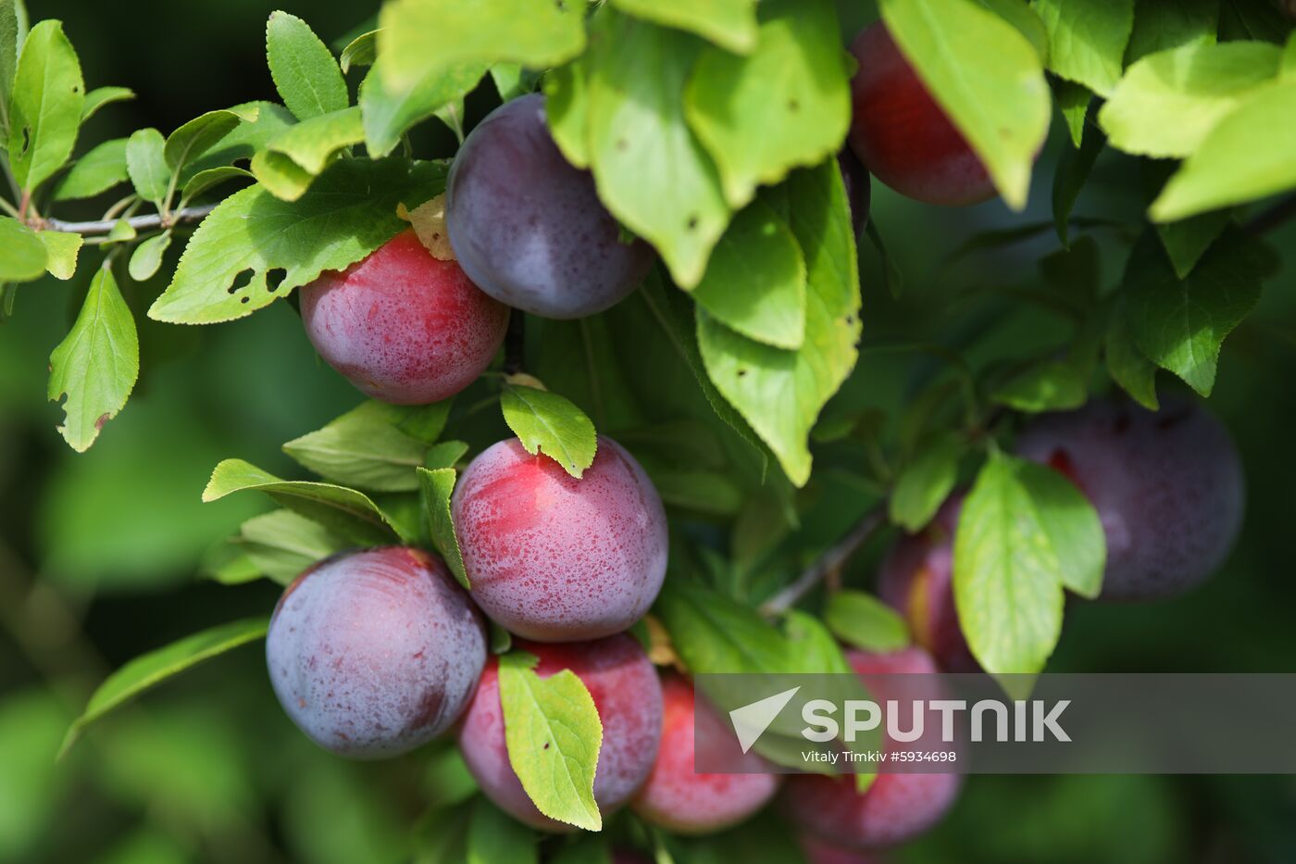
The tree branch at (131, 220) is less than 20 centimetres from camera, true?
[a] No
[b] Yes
a
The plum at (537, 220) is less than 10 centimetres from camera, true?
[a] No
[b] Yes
a
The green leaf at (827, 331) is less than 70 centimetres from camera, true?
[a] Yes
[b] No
a
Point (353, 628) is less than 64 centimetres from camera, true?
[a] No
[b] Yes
b
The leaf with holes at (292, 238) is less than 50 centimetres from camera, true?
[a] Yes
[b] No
a
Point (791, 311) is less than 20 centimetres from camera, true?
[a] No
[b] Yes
a
